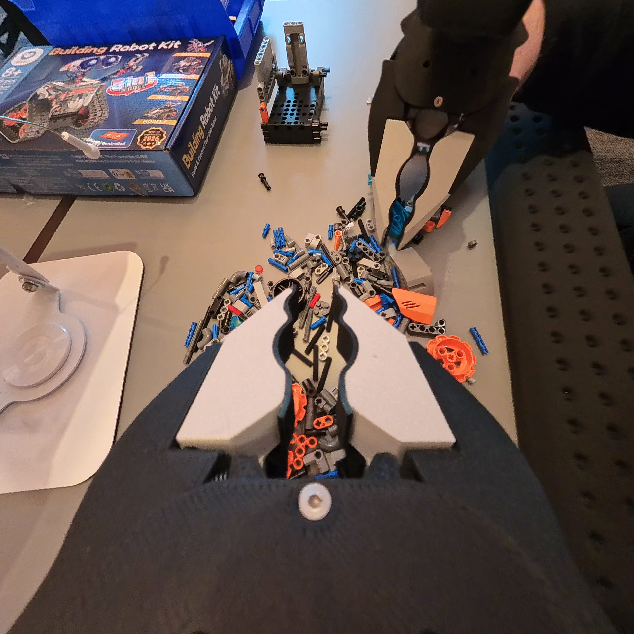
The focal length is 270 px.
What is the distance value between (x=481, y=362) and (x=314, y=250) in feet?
0.60

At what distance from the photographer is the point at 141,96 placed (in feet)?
1.01

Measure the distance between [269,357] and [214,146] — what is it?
377 mm

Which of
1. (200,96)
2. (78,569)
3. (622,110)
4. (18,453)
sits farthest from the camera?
(200,96)

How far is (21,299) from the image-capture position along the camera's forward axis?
283 mm

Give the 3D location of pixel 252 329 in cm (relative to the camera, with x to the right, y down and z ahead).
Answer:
(-2.4, 0.5, 10.1)

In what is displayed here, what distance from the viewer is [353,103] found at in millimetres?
367

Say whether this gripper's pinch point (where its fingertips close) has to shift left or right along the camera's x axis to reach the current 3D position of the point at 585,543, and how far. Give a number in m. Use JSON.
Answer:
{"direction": "right", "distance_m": 0.162}

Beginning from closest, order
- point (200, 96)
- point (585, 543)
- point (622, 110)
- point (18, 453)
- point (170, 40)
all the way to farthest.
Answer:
point (585, 543)
point (18, 453)
point (622, 110)
point (200, 96)
point (170, 40)

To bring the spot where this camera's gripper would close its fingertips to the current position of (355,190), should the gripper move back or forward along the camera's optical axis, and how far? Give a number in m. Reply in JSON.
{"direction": "forward", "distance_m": 0.157}

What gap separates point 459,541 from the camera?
0.04 m

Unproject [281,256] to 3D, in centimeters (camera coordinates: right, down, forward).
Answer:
(-3.6, -6.3, 27.3)

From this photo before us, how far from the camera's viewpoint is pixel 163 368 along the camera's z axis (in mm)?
246

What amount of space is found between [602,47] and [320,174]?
25.1 centimetres

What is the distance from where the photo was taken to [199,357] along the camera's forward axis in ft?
0.29

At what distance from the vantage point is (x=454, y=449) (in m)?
0.06

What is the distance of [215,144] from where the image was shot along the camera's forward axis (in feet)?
1.16

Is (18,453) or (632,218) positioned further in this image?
(632,218)

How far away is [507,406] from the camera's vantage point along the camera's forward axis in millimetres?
210

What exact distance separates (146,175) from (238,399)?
1.106ft

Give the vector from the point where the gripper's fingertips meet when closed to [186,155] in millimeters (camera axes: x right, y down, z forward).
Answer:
(-145, -164, 144)

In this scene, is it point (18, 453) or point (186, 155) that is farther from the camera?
point (186, 155)

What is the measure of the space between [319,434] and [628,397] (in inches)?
8.71

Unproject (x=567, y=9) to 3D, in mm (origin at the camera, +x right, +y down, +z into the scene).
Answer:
(183, -225, 194)

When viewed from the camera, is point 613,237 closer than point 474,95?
No

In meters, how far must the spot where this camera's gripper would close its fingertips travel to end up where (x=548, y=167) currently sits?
0.30

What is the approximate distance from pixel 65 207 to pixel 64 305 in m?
0.15
